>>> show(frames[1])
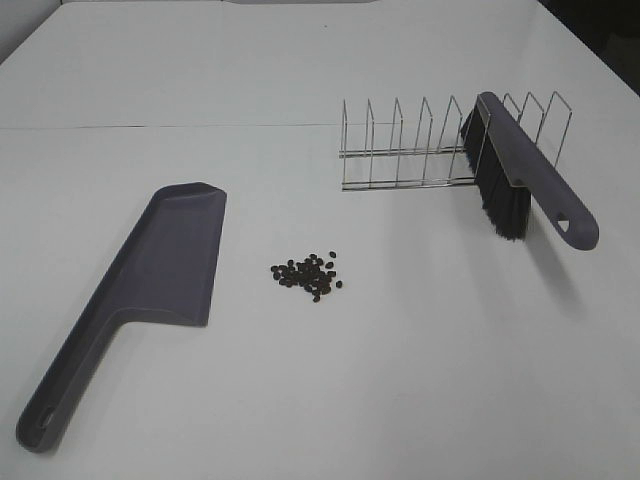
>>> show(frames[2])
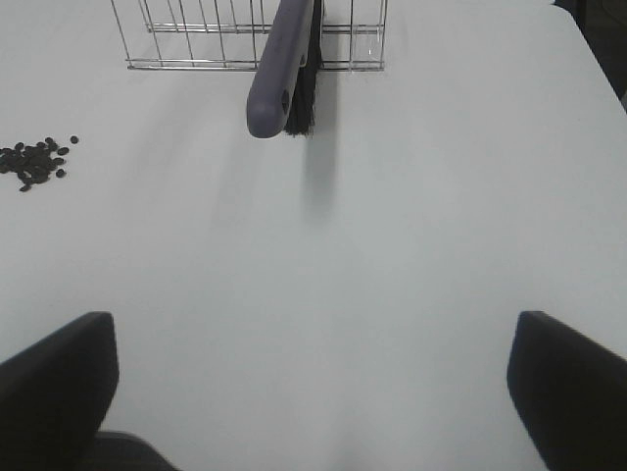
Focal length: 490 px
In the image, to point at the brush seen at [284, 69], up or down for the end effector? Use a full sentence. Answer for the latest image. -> In my own camera frame, to point at the brush seen at [284, 69] I have to go up.
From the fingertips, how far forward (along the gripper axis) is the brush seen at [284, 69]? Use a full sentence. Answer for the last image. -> Counting only the direction the gripper points, the brush seen at [284, 69] is ahead of the jaw tips by 0.279 m.
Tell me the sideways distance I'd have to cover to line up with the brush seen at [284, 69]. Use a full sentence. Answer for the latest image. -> Measured sideways from the fingers, the position of the brush seen at [284, 69] is 0.016 m to the left.
